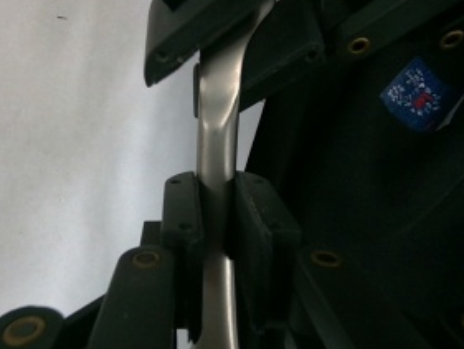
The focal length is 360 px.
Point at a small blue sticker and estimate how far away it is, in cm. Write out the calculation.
Position in the image: (418, 93)
Edge pixels: (395, 76), (442, 120)
Size in pixels = √((442 − 395)² + (120 − 76)²) = 64 px
Actual size ≈ 3.8 cm
Distance = focal length × actual size ÷ size in pixels = 360 × 3.8 ÷ 64 = 21.4 cm
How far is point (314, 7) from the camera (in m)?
0.100
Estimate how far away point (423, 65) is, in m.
0.208
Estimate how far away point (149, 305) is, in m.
0.055
